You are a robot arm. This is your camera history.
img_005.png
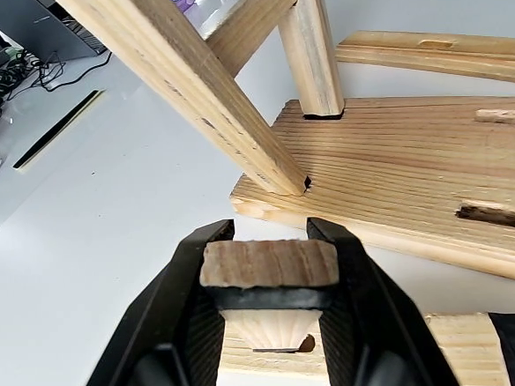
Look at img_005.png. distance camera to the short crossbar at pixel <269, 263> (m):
0.06
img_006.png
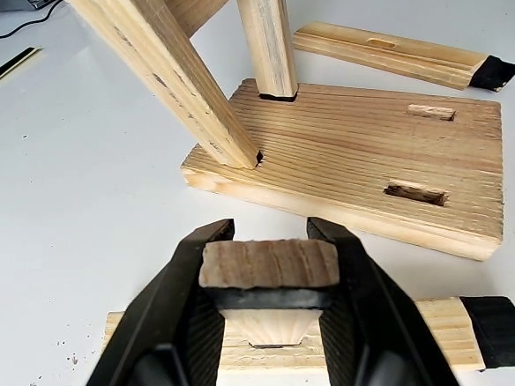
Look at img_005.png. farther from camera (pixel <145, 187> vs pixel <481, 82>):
pixel <145, 187>
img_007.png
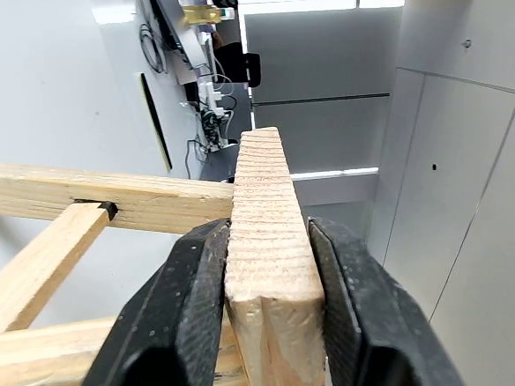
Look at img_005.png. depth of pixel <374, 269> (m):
0.06
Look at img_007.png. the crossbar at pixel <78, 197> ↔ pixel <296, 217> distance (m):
0.14
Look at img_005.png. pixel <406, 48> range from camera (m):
0.29
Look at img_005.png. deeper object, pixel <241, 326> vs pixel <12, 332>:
pixel <12, 332>
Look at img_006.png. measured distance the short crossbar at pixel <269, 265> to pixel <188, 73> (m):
0.12
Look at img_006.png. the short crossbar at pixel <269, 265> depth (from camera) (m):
0.06
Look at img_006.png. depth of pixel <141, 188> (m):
0.24
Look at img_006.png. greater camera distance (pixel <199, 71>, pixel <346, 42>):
pixel <346, 42>
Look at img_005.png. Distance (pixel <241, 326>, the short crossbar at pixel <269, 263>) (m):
0.03
